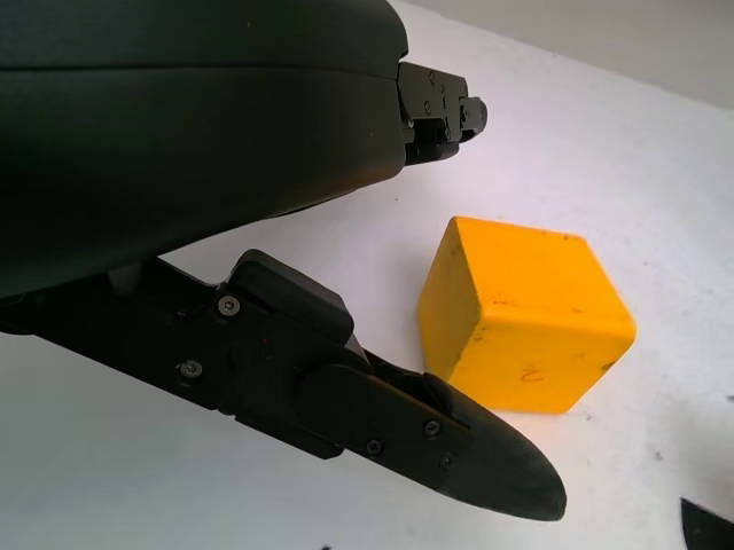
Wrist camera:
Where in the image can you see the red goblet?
I don't see any red goblet in this image.

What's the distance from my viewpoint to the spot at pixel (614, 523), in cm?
In this image, the depth of the spot at pixel (614, 523) is roughly 12.2 centimeters.

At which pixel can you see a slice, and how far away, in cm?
I don't see the slice anywhere in the frame.

